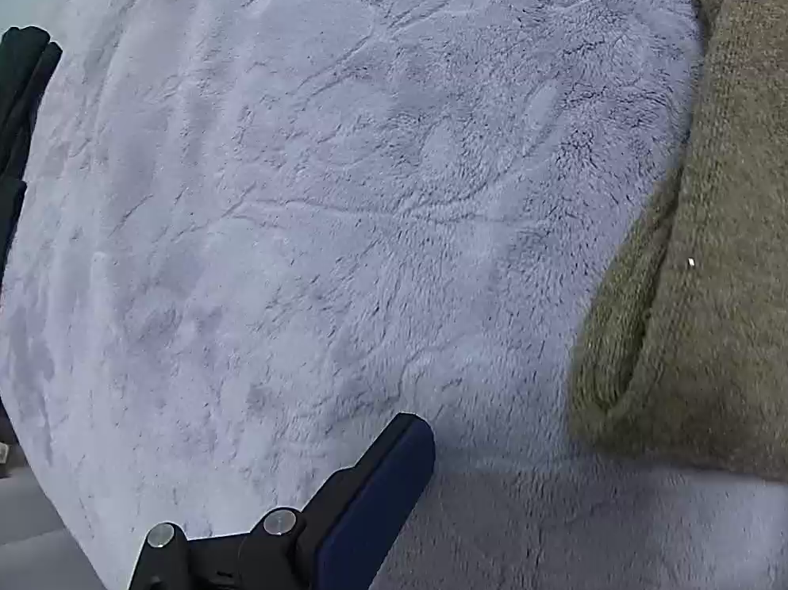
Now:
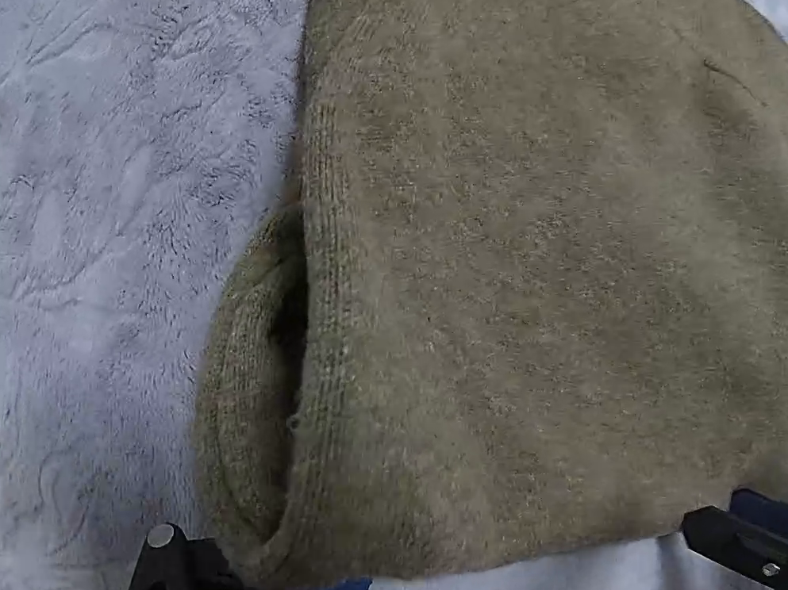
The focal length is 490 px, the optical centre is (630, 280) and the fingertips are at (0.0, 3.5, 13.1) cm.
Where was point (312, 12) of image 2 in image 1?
out of view
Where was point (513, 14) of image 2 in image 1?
out of view
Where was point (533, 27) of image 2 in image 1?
out of view
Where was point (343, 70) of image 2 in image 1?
[737, 4]
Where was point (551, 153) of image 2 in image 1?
out of view
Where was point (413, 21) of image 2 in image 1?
out of view
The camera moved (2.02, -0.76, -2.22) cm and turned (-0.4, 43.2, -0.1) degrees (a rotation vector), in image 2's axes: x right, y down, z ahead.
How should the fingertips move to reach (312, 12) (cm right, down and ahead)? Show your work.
Match in image 1: out of view, so can't triangulate
Depth ≈ 12.0 cm
Right of the camera ≈ -10.7 cm
Down from the camera ≈ -9.0 cm
Offset = (right, down, depth) − fingertips = (-10.7, -9.0, 12.0) − (0.0, 3.5, 13.1) = (-10.7, -12.5, -1.1) cm
Is that point where the fingertips would close? no
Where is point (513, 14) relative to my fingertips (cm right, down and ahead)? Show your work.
Match in image 1: out of view, so can't triangulate
Depth ≈ 16.0 cm
Right of the camera ≈ -4.3 cm
Down from the camera ≈ -9.9 cm
Offset = (right, down, depth) − fingertips = (-4.3, -9.9, 16.0) − (0.0, 3.5, 13.1) = (-4.3, -13.4, 2.9) cm
Is that point where the fingertips would close? no
